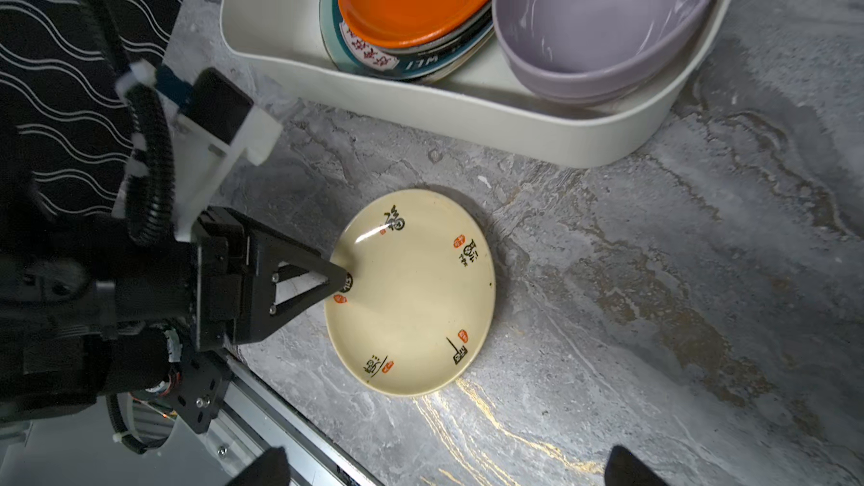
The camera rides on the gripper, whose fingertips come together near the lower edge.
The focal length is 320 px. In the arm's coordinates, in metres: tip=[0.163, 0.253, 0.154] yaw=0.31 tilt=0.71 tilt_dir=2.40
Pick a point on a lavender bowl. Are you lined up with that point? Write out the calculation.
Lavender bowl: pixel (583, 49)
Going straight down, the gripper lands at: (524, 384)
Offset right in the picture ≈ 0.051 m
Offset up in the picture ≈ 0.214 m
Picture right, in the arm's axes = (cos(yaw), sin(yaw)) = (cos(0.31), sin(0.31)) = (0.952, 0.305)
Picture up, in the arm's axes = (-sin(yaw), cos(yaw)) = (-0.305, 0.952)
Move = offset right × picture right + offset up × picture up = 0.051 × (0.952, 0.305) + 0.214 × (-0.305, 0.952) = (-0.017, 0.219) m
New position = tip + move = (0.163, 0.253) + (-0.017, 0.219) = (0.146, 0.472) m
Distance to move = √((-0.017)² + 0.219²) = 0.220 m
Lined up (within 0.02 m)? 0.220 ≥ 0.02, so no
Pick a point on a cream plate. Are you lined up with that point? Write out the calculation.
Cream plate: pixel (409, 318)
Going straight down, the gripper lands at: (524, 384)
Offset right in the picture ≈ -0.092 m
Offset up in the picture ≈ 0.045 m
Picture right, in the arm's axes = (cos(yaw), sin(yaw)) = (cos(0.31), sin(0.31)) = (0.952, 0.305)
Picture up, in the arm's axes = (-sin(yaw), cos(yaw)) = (-0.305, 0.952)
Move = offset right × picture right + offset up × picture up = -0.092 × (0.952, 0.305) + 0.045 × (-0.305, 0.952) = (-0.101, 0.015) m
New position = tip + move = (0.163, 0.253) + (-0.101, 0.015) = (0.062, 0.268) m
Distance to move = √((-0.101)² + 0.015²) = 0.102 m
Lined up (within 0.02 m)? 0.102 ≥ 0.02, so no
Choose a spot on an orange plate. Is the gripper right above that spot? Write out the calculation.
Orange plate: pixel (396, 22)
Going straight down, the gripper lands at: (524, 384)
Offset right in the picture ≈ -0.079 m
Offset up in the picture ≈ 0.254 m
Picture right, in the arm's axes = (cos(yaw), sin(yaw)) = (cos(0.31), sin(0.31)) = (0.952, 0.305)
Picture up, in the arm's axes = (-sin(yaw), cos(yaw)) = (-0.305, 0.952)
Move = offset right × picture right + offset up × picture up = -0.079 × (0.952, 0.305) + 0.254 × (-0.305, 0.952) = (-0.153, 0.218) m
New position = tip + move = (0.163, 0.253) + (-0.153, 0.218) = (0.010, 0.471) m
Distance to move = √((-0.153)² + 0.218²) = 0.266 m
Lined up (within 0.02 m)? 0.266 ≥ 0.02, so no
